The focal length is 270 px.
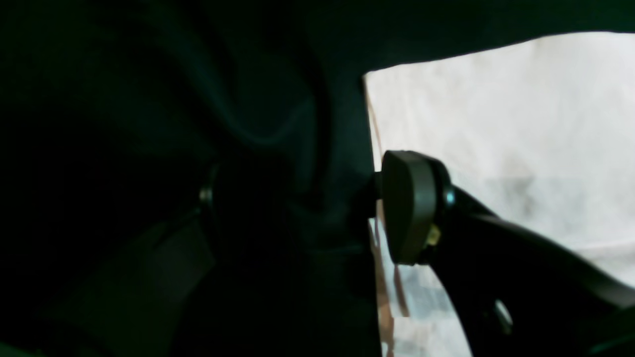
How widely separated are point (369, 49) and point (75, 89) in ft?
0.65

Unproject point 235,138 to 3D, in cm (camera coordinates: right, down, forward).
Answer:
(-5.9, -2.9, 18.3)

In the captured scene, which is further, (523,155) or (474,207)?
(523,155)

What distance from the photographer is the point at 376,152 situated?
188 millimetres

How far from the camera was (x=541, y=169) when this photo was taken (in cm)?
16.0

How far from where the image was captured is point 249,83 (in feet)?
0.60

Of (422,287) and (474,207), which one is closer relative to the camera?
(474,207)

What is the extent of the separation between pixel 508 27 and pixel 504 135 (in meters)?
0.06

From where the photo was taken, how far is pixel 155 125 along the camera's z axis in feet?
0.61

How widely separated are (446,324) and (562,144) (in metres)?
0.13

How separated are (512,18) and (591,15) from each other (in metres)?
0.04

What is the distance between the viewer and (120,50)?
17.5 centimetres

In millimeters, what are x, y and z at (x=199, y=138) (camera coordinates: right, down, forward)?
(-86, -30, 188)

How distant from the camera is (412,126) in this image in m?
0.18

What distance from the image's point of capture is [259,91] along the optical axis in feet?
0.60

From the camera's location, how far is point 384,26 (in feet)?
0.57

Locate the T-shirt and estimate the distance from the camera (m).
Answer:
[521,124], 0.159 m
